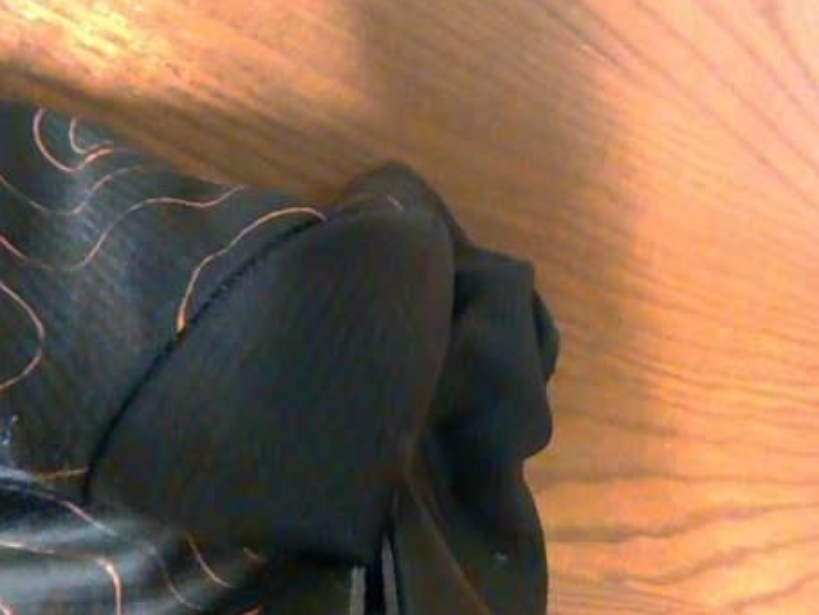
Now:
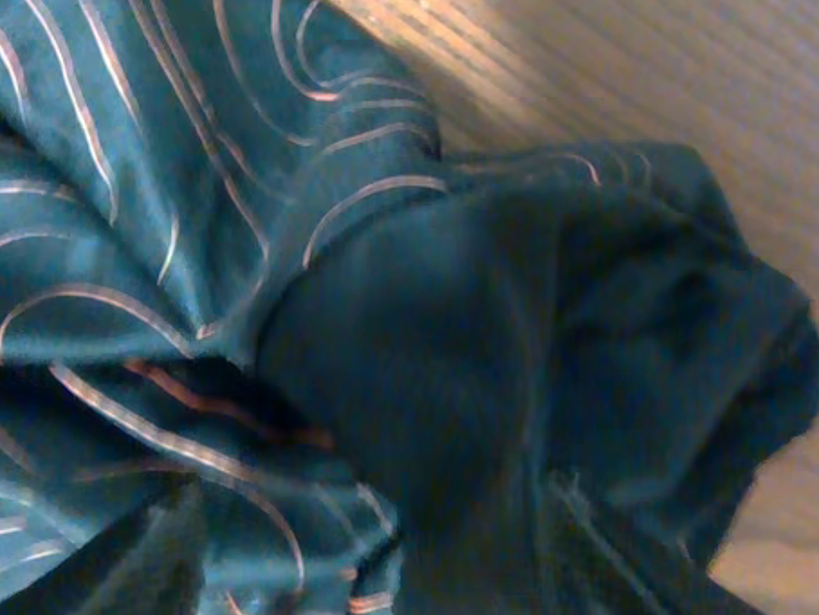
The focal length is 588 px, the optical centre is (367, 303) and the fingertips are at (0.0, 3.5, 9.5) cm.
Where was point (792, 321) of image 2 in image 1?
[533, 307]
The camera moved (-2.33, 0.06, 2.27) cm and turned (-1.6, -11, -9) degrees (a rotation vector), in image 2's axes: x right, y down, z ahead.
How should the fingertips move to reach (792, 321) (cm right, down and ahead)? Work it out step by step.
Same point in image 1: (533, 307)
Lens distortion: small
Corrected for the turn = (533, 307) rotated by (1.6, 11, 9) degrees = (661, 328)
Shift in x = 661 - 792 = -131 px
Pixels from centre = 661 - 367 = 294 px
Depth = (focal length * move right - pixels from centre * move ahead) / shift = (588 * (-2.33) - 294 * 2.27) / (-131) = (-1370.04 - 667.38) / (-131) = -2037.42 / (-131) = 15.6 cm
Right of the camera = (x - centre x) * depth / focal length = (792 - 367) * 15.6 / 588 = 11.3 cm
Down from the camera = (y - centre y) * depth / focal length = (321 - 303) * 15.6 / 588 = 0.5 cm
From the fingertips = (right, down, depth) - fingertips = (11.3, 0.5, 15.6) - (0.0, 3.5, 9.5) = (11.3, -3.0, 6.1) cm
Between the fingers? no
